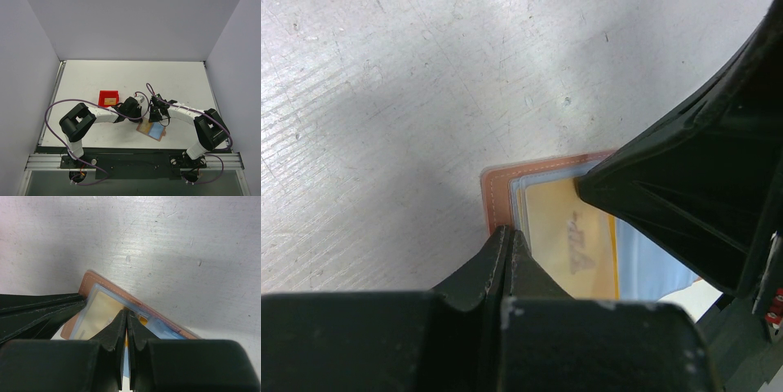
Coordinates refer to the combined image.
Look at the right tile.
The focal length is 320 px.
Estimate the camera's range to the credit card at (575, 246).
173 mm
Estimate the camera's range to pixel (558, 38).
147 mm
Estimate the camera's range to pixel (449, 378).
47 mm
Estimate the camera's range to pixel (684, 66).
187 mm
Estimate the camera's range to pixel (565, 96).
155 mm
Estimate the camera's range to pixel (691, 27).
183 mm
